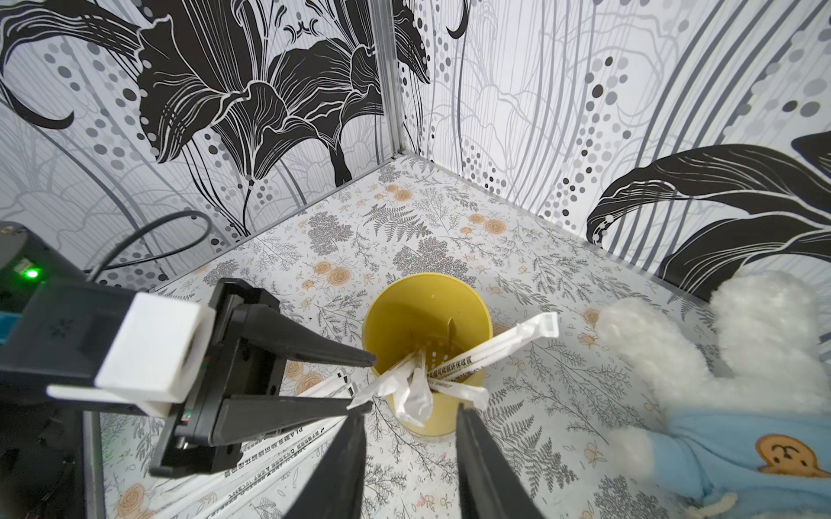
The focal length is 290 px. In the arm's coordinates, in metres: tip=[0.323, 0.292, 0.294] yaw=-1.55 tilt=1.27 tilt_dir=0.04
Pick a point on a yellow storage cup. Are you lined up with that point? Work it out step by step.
Yellow storage cup: at (423, 305)
Where the gripper would land if lowered vertically: below the image
Error right in the image ≈ -0.001 m
Error up in the image ≈ 0.166 m
Image right, in the arm's axes = (cos(yaw), sin(yaw)) = (cos(-1.55), sin(-1.55)) = (0.021, -1.000)
Image up, in the arm's axes = (-sin(yaw), cos(yaw)) = (1.000, 0.021)
Move = error right × image right + error up × image up = -0.001 × (0.021, -1.000) + 0.166 × (1.000, 0.021) = (0.166, 0.004) m
Target = tip + move = (0.323, 0.292) + (0.166, 0.004) = (0.489, 0.296) m
Length of the move = √(0.166² + 0.004²) = 0.166 m
Lined up (within 0.02 m)? 0.166 ≥ 0.02, so no
